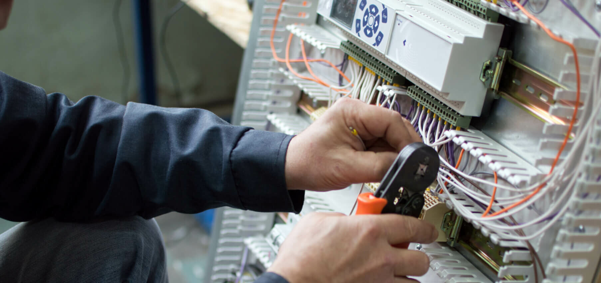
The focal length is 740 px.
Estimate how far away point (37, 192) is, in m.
0.94
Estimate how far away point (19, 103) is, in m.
0.91
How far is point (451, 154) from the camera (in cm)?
91.5
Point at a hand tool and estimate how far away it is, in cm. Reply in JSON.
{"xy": [403, 183], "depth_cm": 80.3}
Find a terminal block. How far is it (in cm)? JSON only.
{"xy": [438, 107], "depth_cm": 91.3}
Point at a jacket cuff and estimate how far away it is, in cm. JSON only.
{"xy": [264, 173], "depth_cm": 91.3}
